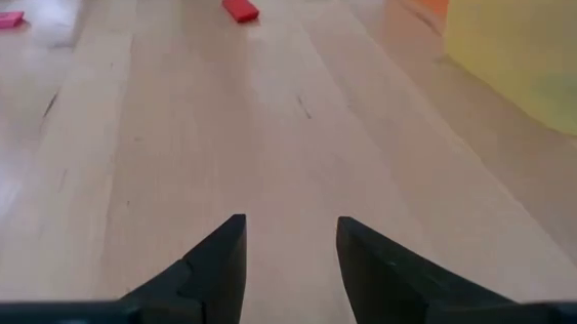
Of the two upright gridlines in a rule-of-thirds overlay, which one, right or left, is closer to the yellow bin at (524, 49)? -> right
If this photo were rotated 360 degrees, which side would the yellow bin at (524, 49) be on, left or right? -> right
